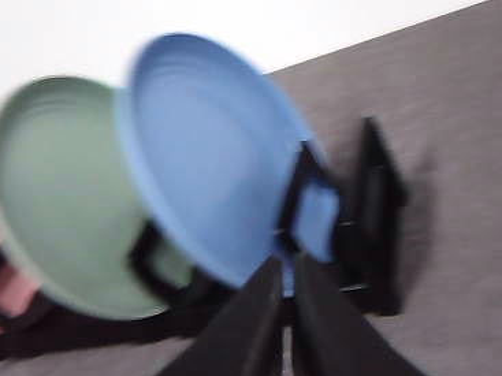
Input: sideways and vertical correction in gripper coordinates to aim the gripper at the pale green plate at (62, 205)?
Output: The in-plane displacement from the gripper axis to the pale green plate at (62, 205) amounts to 15.9 cm to the left and 14.0 cm down.
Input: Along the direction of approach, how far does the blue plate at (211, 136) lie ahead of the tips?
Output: The axial distance from the jaws to the blue plate at (211, 136) is 31.5 cm.
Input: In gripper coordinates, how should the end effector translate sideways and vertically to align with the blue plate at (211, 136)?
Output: To center the blue plate at (211, 136) on the tool axis, the gripper moves 5.4 cm to the left and 9.7 cm down.
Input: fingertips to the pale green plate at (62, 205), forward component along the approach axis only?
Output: Ignoring sideways offset, the pale green plate at (62, 205) is ahead of the fingertips along the tool axis by 28.9 cm.
